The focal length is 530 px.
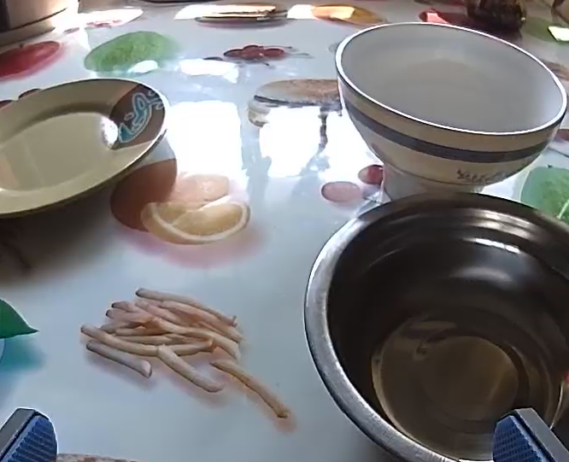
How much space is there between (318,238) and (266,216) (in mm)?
30

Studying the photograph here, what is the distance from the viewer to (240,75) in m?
0.38

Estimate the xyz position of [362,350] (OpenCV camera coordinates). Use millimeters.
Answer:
(29, 43, 186)

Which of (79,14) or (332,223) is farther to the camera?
(79,14)

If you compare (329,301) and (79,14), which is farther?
(79,14)

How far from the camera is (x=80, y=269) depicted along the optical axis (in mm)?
235

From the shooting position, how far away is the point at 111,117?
0.32 metres

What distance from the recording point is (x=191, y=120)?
1.090ft

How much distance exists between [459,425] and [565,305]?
6.6 centimetres

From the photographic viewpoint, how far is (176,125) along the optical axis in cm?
32.8

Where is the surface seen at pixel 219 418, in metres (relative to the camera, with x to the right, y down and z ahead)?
(-0.023, 0.067, 0.178)

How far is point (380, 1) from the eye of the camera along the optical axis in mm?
537

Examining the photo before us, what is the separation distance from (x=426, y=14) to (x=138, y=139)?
0.36 meters

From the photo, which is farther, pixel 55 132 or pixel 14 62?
pixel 14 62

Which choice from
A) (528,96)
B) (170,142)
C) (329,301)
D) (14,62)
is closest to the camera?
(329,301)

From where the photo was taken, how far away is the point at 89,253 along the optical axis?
0.24 m

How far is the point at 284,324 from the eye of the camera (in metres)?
0.21

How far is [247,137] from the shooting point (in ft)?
1.04

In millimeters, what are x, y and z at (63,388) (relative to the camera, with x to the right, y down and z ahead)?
(-86, 61, 186)

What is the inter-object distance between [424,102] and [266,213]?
99 millimetres

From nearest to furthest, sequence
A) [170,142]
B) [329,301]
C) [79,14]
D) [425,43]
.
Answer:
[329,301] < [425,43] < [170,142] < [79,14]

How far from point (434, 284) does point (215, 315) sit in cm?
9.1

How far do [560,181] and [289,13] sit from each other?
0.33 metres
